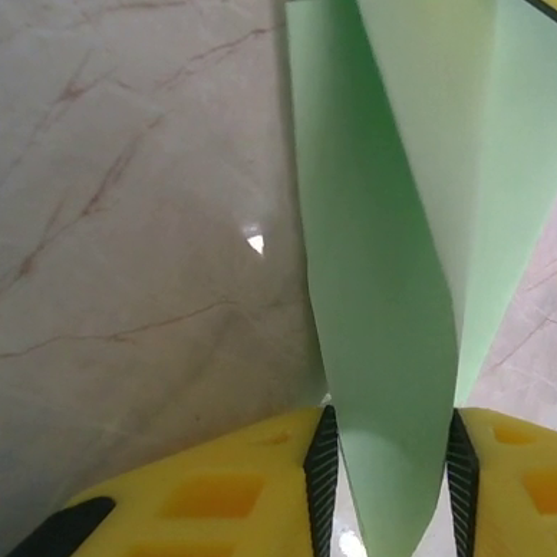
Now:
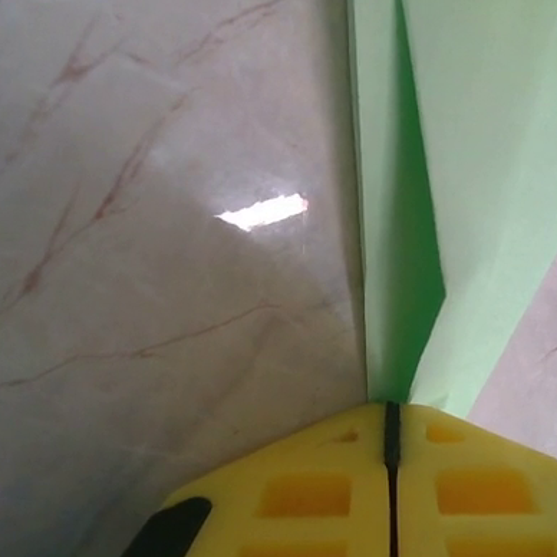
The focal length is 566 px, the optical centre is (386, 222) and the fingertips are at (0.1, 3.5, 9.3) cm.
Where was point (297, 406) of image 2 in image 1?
[254, 399]
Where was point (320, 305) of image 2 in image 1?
[274, 304]
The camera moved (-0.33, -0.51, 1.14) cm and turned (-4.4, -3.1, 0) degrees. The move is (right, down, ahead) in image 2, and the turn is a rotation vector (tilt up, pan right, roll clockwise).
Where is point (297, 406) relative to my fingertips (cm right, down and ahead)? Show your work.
Match in image 1: (254, 399)
Lens distortion: small
With the camera's turn undone = (254, 399) rotated by (4.4, 3.1, 0) degrees = (288, 351)
Parallax in y = 351 - 406 = -55 px
Pixels from centre = 351 - 222 = 129 px
Depth = (focal length * move down - pixels from centre * move ahead) / parallax = (566 * (-0.51) - 129 * 1.14) / (-55) = (-288.66 - 147.06) / (-55) = -435.72 / (-55) = 7.9 cm
Right of the camera = (x - centre x) * depth / focal length = (297 - 386) * 7.9 / 566 = -1.2 cm
Down from the camera = (y - centre y) * depth / focal length = (406 - 222) * 7.9 / 566 = 2.6 cm
From the fingertips = (right, down, depth) - fingertips = (-1.2, 2.6, 7.9) - (0.1, 3.5, 9.3) = (-1.3, -0.9, -1.4) cm
Between the fingers? maybe
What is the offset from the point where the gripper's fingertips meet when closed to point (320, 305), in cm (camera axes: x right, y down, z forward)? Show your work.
Match in image 1: (274, 304)
Lens distortion: small
With the camera's turn undone = (274, 304) rotated by (4.4, 3.1, 0) degrees = (306, 259)
Parallax in y = 259 - 305 = -46 px
Pixels from centre = 259 - 222 = 37 px
Depth = (focal length * move down - pixels from centre * move ahead) / parallax = (566 * (-0.51) - 37 * 1.14) / (-46) = (-288.66 - 42.18) / (-46) = -330.84 / (-46) = 7.2 cm
Right of the camera = (x - centre x) * depth / focal length = (320 - 386) * 7.2 / 566 = -0.8 cm
Down from the camera = (y - centre y) * depth / focal length = (305 - 222) * 7.2 / 566 = 1.1 cm
From the fingertips = (right, down, depth) - fingertips = (-0.8, 1.1, 7.2) - (0.1, 3.5, 9.3) = (-0.9, -2.4, -2.1) cm
Between the fingers? no
